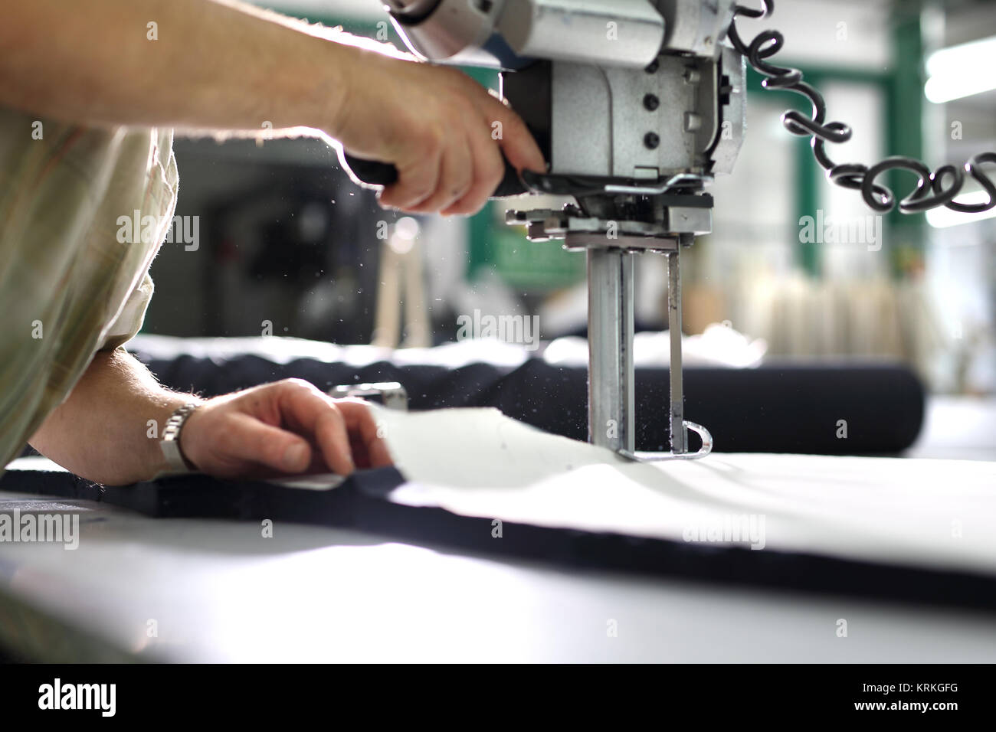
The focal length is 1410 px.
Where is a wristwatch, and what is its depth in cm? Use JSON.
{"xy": [175, 441], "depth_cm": 102.0}
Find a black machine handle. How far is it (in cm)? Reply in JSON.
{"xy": [391, 174], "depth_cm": 95.8}
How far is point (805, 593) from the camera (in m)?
0.748
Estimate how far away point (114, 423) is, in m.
1.084
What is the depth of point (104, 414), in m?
1.092
